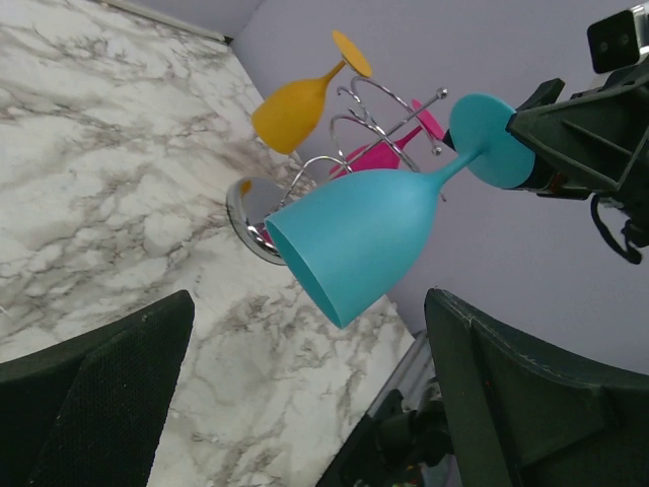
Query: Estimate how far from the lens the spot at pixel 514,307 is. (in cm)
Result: 72
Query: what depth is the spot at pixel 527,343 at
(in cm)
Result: 9
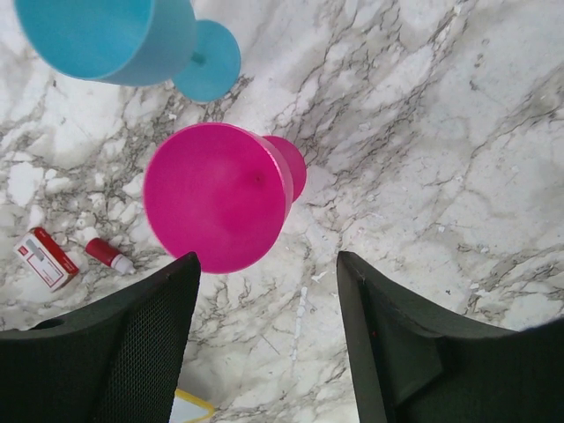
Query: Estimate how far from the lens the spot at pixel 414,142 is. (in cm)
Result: 32
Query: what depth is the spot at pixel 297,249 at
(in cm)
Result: 36
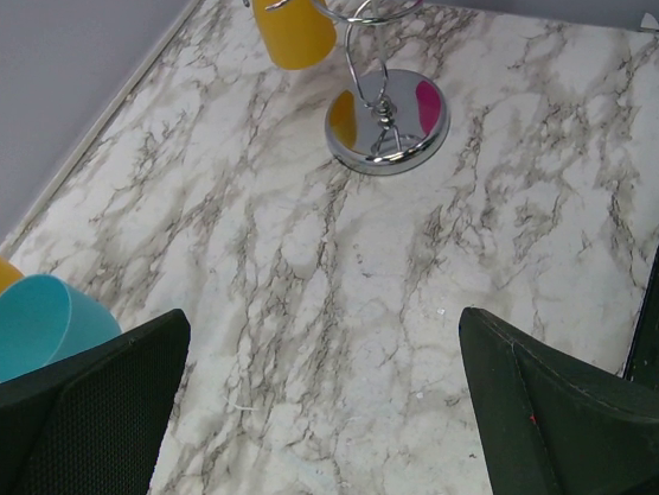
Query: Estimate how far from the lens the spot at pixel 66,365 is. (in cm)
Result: 10
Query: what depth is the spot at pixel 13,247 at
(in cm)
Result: 63
